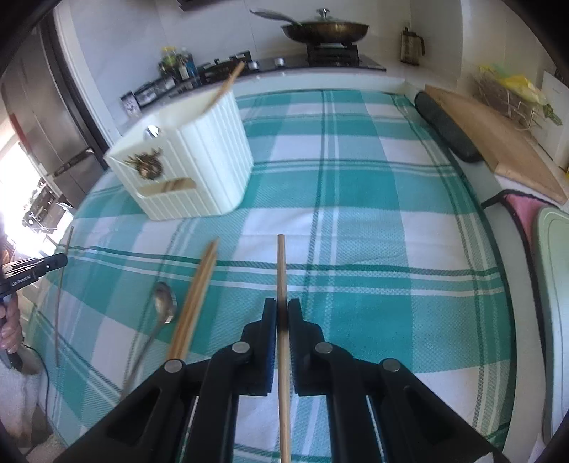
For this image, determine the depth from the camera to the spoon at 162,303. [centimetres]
It's 18.8 cm away.
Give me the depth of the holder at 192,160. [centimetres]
About 19.2 cm from the camera.
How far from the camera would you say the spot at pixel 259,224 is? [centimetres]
Roughly 24.4 cm.
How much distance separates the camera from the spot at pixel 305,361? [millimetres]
I'd estimate 71 mm.
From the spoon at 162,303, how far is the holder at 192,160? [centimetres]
The distance is about 14.4 cm.
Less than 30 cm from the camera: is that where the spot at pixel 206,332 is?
yes
